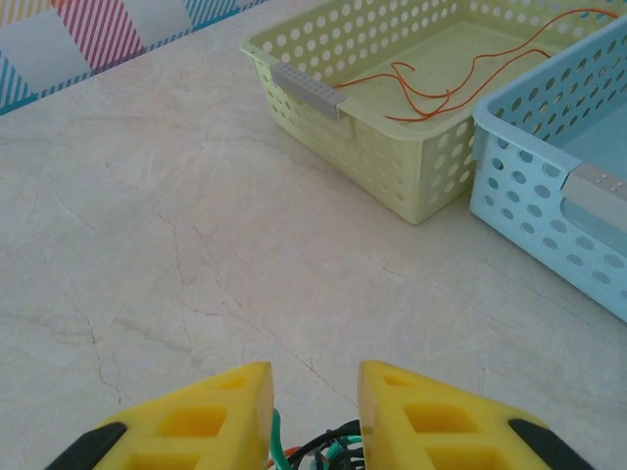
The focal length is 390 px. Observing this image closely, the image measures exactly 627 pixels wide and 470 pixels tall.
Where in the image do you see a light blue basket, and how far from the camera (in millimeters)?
[558, 196], 191 millimeters

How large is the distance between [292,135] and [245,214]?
0.103 metres

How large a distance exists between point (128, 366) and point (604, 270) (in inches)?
10.72

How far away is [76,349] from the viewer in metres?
0.250

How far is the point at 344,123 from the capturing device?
0.257m

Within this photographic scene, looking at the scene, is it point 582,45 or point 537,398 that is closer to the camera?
point 537,398

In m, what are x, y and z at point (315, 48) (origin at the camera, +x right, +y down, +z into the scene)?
(0.007, -0.178, 0.363)

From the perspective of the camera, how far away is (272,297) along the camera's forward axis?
252 millimetres

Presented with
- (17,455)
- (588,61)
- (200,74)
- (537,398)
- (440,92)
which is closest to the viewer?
(537,398)

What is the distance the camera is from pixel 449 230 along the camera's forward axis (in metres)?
0.263

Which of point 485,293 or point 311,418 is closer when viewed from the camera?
point 311,418

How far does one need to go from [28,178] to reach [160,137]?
0.456 feet

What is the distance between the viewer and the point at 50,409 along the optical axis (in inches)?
8.90

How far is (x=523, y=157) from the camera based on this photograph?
19.9cm

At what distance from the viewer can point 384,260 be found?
0.256m

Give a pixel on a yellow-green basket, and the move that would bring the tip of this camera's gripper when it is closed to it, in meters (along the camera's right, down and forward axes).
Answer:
(323, 93), offset (0.008, -0.126, 0.151)

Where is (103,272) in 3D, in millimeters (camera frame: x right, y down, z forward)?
(-156, 28, 291)

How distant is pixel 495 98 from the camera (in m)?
0.210

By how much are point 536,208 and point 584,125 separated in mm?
135
